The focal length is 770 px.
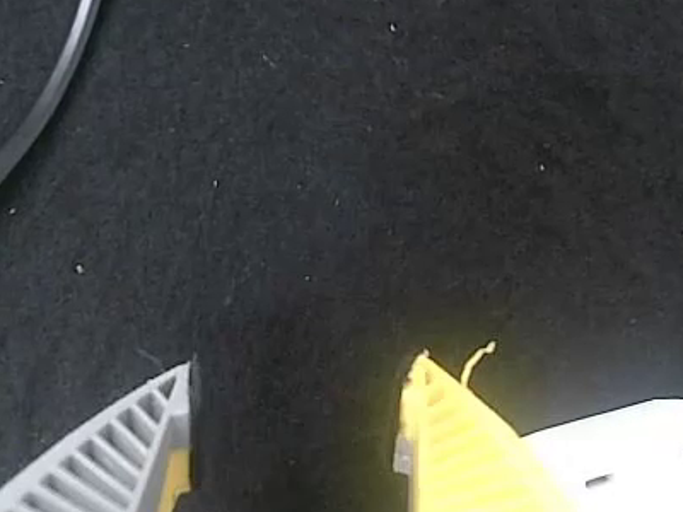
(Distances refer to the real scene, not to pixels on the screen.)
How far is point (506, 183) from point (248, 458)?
85mm

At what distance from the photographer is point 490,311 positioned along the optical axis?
0.575ft

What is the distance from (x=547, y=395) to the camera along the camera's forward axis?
173 millimetres

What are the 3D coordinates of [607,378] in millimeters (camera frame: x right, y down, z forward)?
(58, 27, 177)

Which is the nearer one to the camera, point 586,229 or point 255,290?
point 255,290

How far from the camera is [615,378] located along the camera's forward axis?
0.178 m

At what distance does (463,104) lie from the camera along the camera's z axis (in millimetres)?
186

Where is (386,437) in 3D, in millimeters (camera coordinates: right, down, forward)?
(9, 38, 164)

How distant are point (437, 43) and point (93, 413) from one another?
115 mm

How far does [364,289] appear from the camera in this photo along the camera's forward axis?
170 mm

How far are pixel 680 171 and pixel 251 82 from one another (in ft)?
0.341

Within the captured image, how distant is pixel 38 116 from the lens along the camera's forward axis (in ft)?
0.531

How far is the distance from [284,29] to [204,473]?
101 mm

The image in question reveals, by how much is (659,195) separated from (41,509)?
0.514ft

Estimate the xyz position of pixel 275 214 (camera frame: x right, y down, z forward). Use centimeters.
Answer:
(-1.4, -0.9, 17.0)

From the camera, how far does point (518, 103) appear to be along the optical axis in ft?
0.620

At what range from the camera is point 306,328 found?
166mm

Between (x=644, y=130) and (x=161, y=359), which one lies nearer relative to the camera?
(x=161, y=359)

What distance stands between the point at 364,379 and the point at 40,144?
0.085m

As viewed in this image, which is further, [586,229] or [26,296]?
[586,229]

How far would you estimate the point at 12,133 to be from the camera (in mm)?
161
